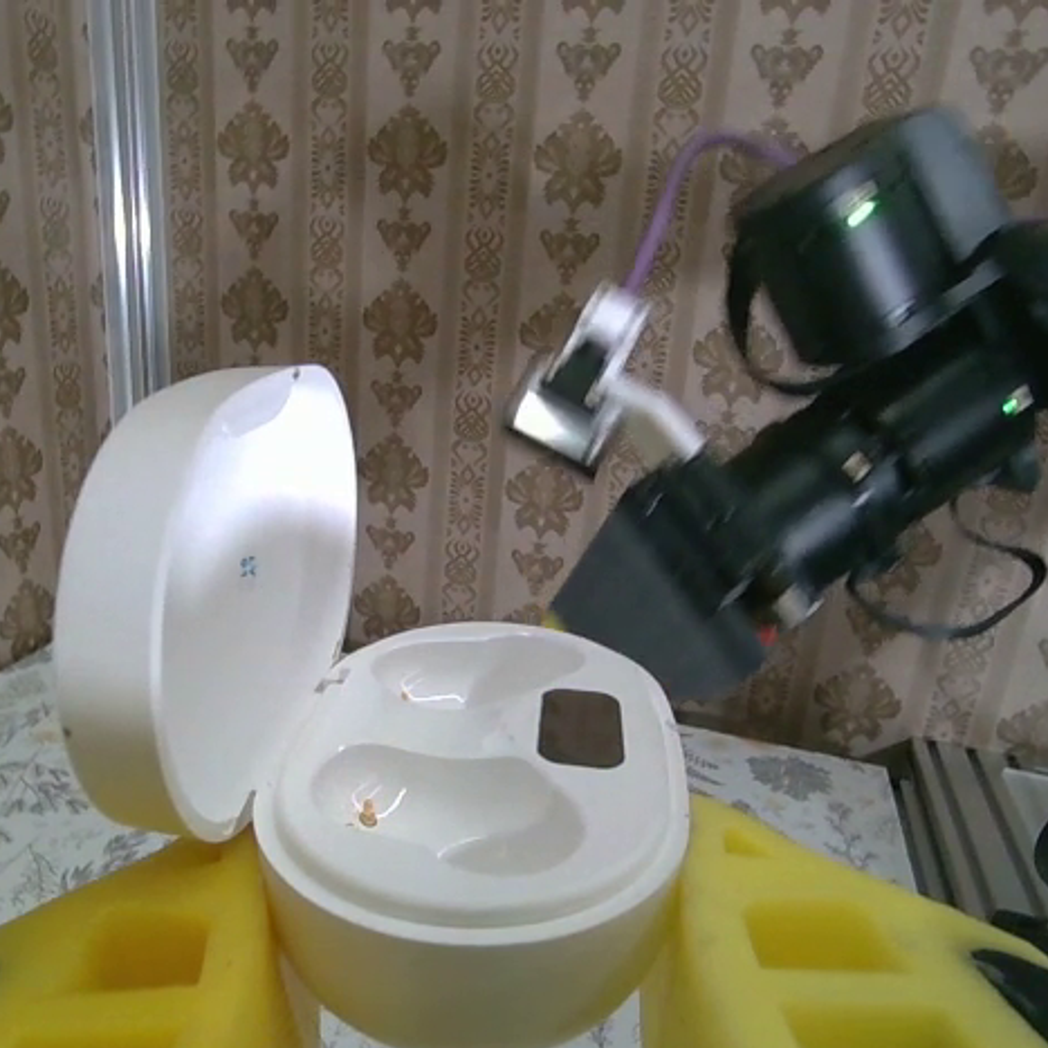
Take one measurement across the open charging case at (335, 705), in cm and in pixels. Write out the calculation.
True size ≈ 6.0 cm
Opposite edges: (90, 473), (635, 988)
Size in the image = √((635 - 90)² + (988 - 473)²) = 750 px
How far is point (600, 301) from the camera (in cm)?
30.0
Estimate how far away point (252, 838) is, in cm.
7.9
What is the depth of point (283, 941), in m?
0.073
